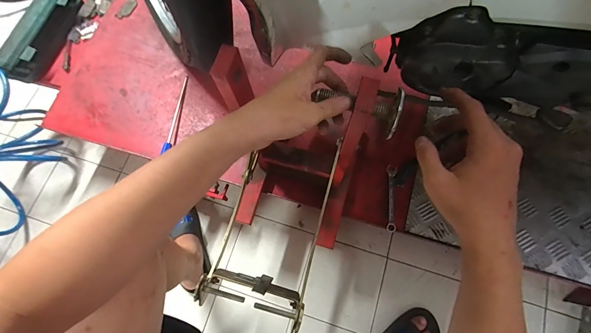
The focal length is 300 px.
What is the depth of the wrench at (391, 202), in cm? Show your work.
Opposite edges: (391, 165), (391, 233)
Physical size across the line of sight ≈ 14.8 cm
Size in pixels = 233 - 165 = 68 px
Distance from the camera = focal length × physical size / size in pixels = 300 × 14.8 / 68 = 65.3 cm
